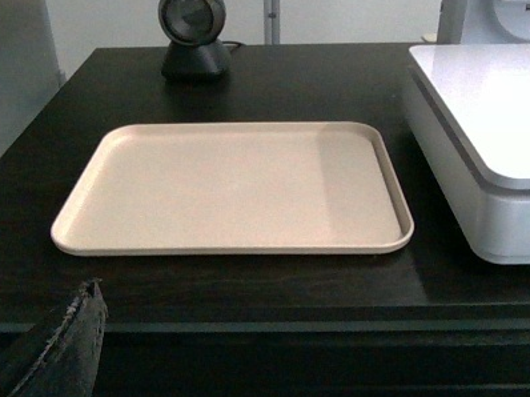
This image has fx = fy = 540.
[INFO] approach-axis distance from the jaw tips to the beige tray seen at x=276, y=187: 35.4 centimeters.
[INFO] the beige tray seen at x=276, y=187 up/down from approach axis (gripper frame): 20.5 centimeters down.
